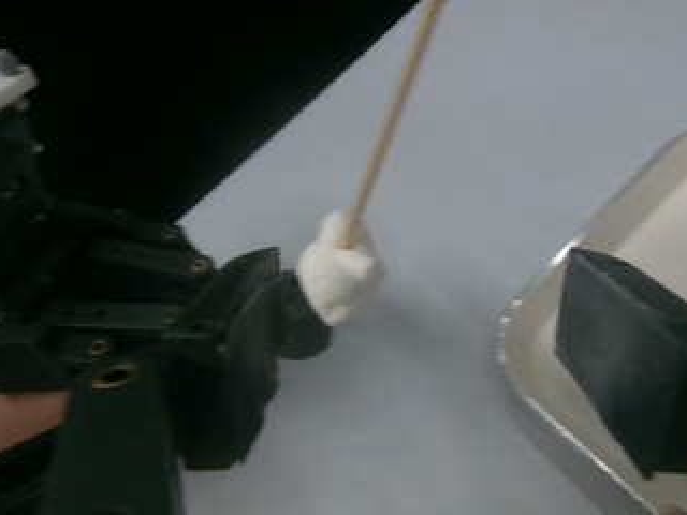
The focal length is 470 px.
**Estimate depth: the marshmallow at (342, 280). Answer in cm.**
13.5 cm

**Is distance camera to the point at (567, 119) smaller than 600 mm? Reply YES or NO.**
YES

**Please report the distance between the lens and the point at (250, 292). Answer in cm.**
8.2 cm

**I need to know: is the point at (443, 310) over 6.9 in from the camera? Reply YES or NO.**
YES

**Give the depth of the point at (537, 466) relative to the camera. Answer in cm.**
16.4 cm

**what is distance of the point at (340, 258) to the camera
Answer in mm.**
136 mm

